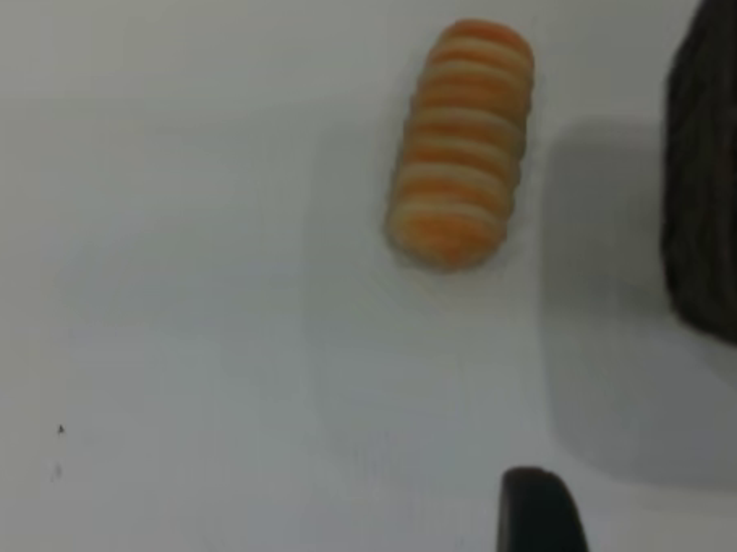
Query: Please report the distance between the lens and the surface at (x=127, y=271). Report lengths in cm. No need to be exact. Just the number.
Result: 51
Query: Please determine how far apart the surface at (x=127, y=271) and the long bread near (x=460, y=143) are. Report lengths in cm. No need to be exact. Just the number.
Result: 18
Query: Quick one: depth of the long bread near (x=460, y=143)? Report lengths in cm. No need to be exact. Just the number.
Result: 52
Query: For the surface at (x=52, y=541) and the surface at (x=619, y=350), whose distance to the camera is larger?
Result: surface at (x=619, y=350)
